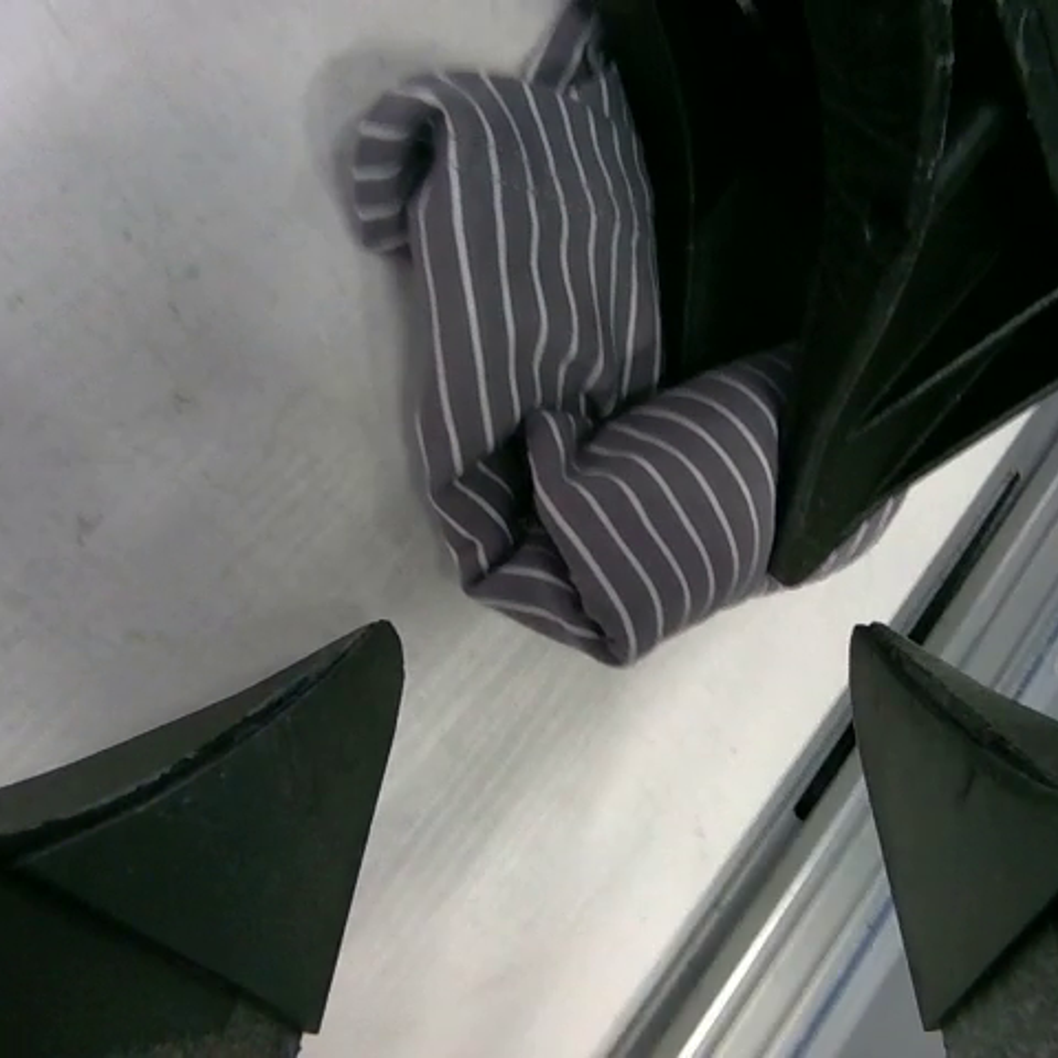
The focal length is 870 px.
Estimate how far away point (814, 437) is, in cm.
16.0
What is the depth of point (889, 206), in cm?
12.8
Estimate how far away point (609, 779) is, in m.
0.218
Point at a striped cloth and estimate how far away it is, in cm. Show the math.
Location: (605, 505)
Edges: (450, 74), (694, 622)
Apparent span = √((694 − 450)² + (622 − 74)²) = 600 px
True span ≈ 10.3 cm
Depth = focal length × true span / apparent span = 870 × 10.3 / 600 = 14.9 cm
